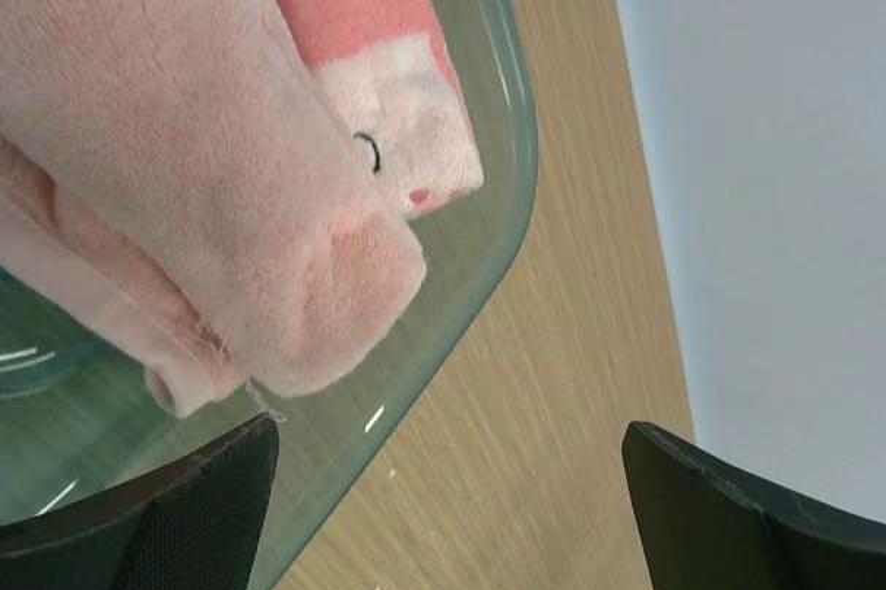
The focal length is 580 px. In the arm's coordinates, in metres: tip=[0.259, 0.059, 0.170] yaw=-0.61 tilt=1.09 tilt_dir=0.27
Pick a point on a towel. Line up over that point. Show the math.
Towel: pixel (377, 54)
Going straight down, the gripper lands at: (249, 381)
Gap right in the picture: about 0.062 m
Gap up in the picture: about 0.130 m
Picture right, in the arm's axes = (cos(yaw), sin(yaw)) = (cos(-0.61), sin(-0.61)) = (0.820, -0.573)
Picture up, in the arm's axes = (-sin(yaw), cos(yaw)) = (0.573, 0.820)
Move = gap right * picture right + gap up * picture up = 0.062 * (0.820, -0.573) + 0.130 * (0.573, 0.820) = (0.125, 0.071) m
Target = tip + move = (0.259, 0.059) + (0.125, 0.071) = (0.384, 0.130) m
Distance to move = sqrt(0.125^2 + 0.071^2) = 0.144 m
Lined up before the move (within 0.02 m)? 0.144 >= 0.02, so no
